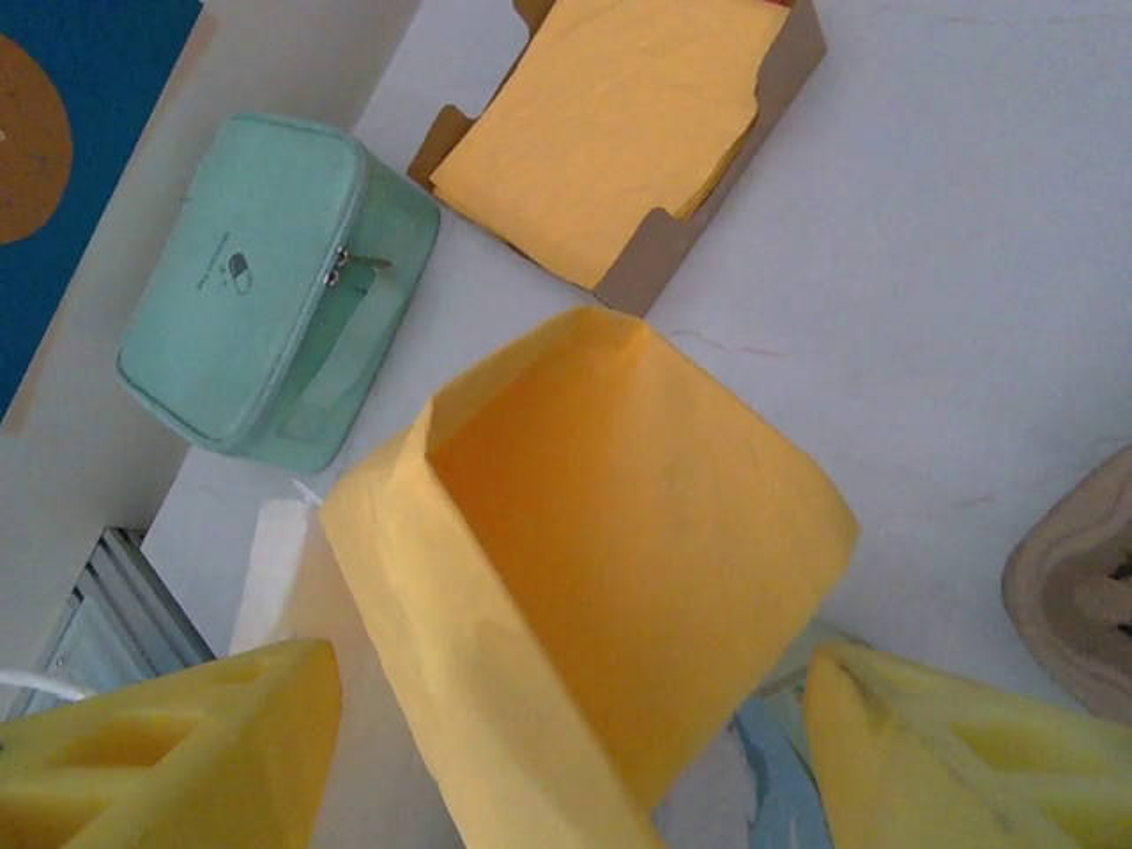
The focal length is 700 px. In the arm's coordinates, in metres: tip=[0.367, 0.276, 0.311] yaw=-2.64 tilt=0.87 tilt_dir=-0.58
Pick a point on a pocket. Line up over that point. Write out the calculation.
Pocket: at (602, 531)
Going straight down, the gripper lands at: (572, 672)
Gap right in the image ≈ -0.004 m
Gap up in the image ≈ 0.022 m
Image right, in the arm's axes = (cos(yaw), sin(yaw)) = (cos(-2.64), sin(-2.64)) = (-0.877, -0.481)
Image up, in the arm's axes = (-sin(yaw), cos(yaw)) = (0.481, -0.877)
Move = gap right · image right + gap up · image up = -0.004 · (-0.877, -0.481) + 0.022 · (0.481, -0.877) = (0.014, -0.017) m
Goal = tip + move = (0.367, 0.276) + (0.014, -0.017) = (0.381, 0.259) m
Distance to move = √(0.014² + (-0.017)²) = 0.022 m
Already lined up (within 0.02 m)? 0.022 ≥ 0.02, so no
